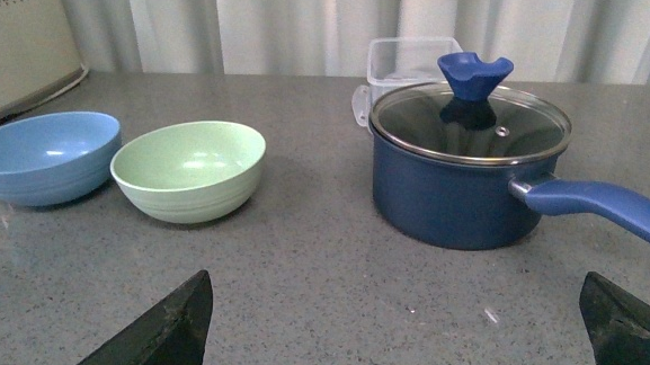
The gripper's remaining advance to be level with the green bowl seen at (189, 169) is 32.7 cm.
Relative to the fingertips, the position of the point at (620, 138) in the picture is higher.
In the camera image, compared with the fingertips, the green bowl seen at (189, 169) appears higher.
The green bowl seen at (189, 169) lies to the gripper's left.
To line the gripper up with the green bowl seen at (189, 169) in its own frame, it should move 17.4 cm left and 14.8 cm down.
